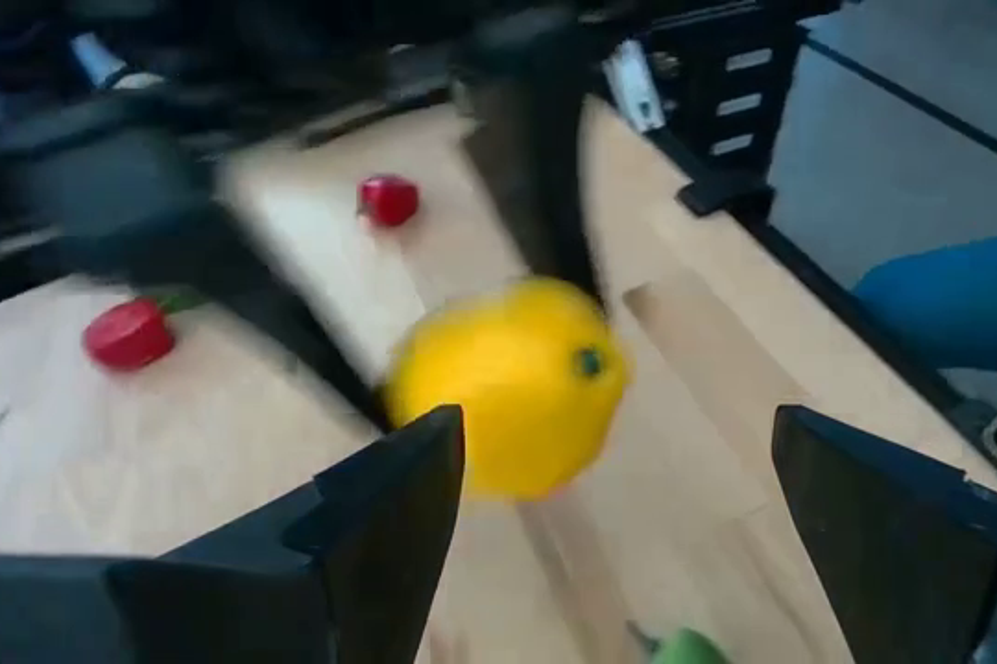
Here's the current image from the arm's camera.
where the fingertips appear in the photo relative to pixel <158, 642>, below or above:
above
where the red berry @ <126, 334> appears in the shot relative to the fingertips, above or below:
above
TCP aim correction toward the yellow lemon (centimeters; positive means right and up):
[-2.0, 1.2]
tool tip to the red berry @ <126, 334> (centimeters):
28.3
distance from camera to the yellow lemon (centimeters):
11.8
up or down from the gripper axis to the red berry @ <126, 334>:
down
